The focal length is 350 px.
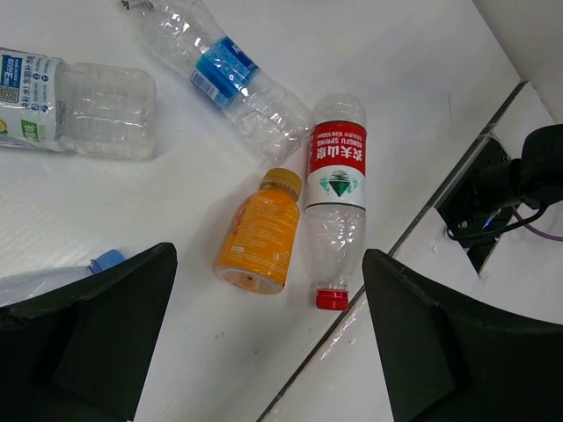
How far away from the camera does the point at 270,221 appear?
30.3 cm

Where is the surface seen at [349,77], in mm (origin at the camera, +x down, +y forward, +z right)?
(-180, 454, 90)

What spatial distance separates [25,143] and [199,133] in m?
0.15

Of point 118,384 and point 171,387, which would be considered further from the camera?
point 171,387

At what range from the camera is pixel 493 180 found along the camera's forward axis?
0.47 metres

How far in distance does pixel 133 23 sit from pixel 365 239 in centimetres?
34.0

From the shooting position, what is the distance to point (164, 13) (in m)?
0.32

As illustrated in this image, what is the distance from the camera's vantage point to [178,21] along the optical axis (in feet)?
1.03

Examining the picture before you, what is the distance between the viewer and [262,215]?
30.4 centimetres

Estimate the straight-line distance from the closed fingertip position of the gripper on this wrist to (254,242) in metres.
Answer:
0.14

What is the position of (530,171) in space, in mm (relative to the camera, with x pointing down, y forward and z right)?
(-51, 406, 296)

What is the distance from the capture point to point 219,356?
31.7 cm

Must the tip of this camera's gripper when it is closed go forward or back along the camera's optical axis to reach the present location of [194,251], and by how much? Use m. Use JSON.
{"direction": "forward", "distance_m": 0.176}

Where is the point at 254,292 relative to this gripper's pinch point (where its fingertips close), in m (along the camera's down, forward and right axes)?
(0.057, 0.179, -0.019)

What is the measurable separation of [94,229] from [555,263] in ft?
2.29

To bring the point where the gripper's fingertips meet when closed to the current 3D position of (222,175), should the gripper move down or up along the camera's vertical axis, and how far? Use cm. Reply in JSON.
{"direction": "up", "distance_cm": 5.6}

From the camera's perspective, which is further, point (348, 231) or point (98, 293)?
point (348, 231)

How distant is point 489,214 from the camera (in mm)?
508

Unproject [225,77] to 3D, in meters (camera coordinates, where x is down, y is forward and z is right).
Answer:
(-0.124, 0.313, -0.051)

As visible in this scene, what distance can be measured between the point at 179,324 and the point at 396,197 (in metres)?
0.31

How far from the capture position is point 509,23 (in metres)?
0.62

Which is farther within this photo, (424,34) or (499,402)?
(424,34)

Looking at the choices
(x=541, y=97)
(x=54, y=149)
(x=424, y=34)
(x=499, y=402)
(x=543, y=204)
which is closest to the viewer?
(x=499, y=402)

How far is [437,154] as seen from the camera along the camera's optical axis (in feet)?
1.65

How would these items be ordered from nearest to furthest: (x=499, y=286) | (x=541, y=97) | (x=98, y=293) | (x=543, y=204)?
(x=98, y=293), (x=543, y=204), (x=499, y=286), (x=541, y=97)

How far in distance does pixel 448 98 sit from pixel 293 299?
0.41 metres

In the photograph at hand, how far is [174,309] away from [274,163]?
0.18 m
